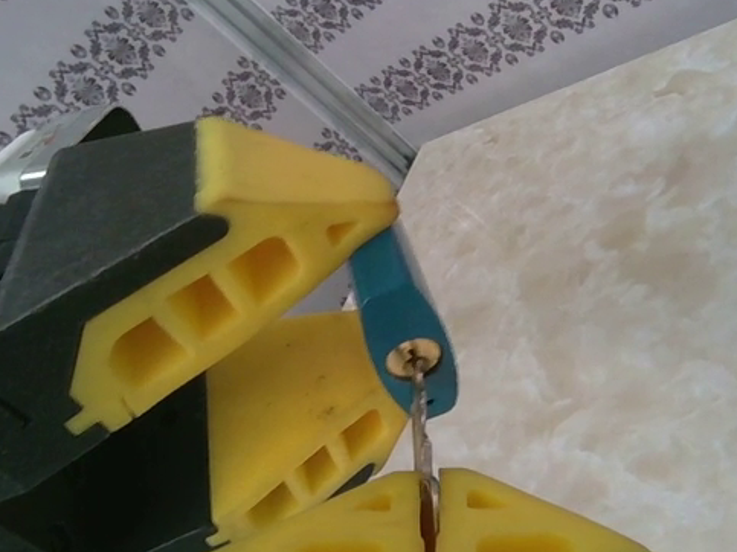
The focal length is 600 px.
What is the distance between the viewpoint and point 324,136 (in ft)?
2.617

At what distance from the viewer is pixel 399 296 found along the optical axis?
0.338 ft

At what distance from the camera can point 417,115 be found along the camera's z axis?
2.513ft

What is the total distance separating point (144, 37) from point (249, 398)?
2.125 feet

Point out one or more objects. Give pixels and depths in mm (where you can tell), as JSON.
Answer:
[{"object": "key", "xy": [421, 430]}, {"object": "padlock", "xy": [403, 317], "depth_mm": 105}]

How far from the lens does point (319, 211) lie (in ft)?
0.336

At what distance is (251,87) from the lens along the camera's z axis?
0.744 metres

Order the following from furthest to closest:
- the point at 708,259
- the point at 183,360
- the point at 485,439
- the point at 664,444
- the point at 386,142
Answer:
the point at 386,142 > the point at 485,439 > the point at 708,259 > the point at 664,444 > the point at 183,360

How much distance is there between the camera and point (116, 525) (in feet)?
0.410

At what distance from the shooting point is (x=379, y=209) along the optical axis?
0.109 m

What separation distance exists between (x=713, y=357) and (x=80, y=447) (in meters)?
0.322

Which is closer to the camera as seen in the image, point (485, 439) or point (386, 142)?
point (485, 439)

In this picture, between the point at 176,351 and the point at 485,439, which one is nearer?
the point at 176,351

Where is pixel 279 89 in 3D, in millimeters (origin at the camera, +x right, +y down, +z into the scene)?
(-110, -235, 765)

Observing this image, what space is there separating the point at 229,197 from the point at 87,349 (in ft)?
0.099

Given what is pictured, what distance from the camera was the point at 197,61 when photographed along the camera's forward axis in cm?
70.8

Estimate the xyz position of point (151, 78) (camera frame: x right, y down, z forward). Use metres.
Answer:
(-0.238, -0.218, 0.679)

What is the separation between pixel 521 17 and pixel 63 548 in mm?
589
